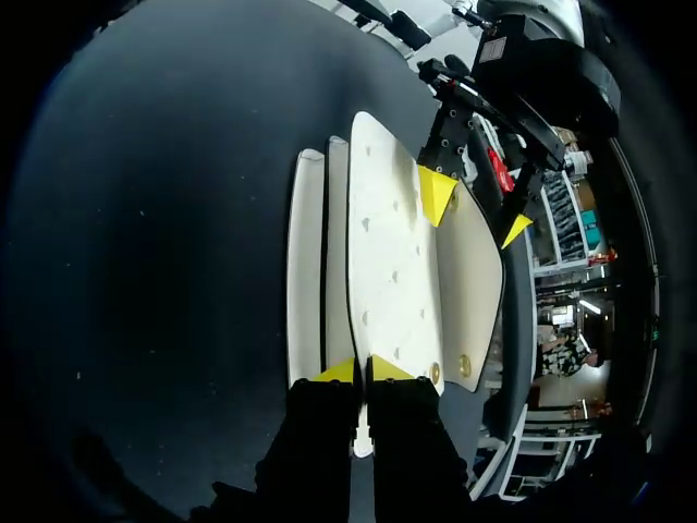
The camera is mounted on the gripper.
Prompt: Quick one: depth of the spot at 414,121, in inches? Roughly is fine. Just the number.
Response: 13

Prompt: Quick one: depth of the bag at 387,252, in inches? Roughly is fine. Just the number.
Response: 5

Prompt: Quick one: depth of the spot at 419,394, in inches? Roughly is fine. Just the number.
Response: 3

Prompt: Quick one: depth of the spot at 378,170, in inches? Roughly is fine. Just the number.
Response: 5

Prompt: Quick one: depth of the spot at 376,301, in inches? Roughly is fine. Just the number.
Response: 5

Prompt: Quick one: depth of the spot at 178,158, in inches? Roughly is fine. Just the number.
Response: 4

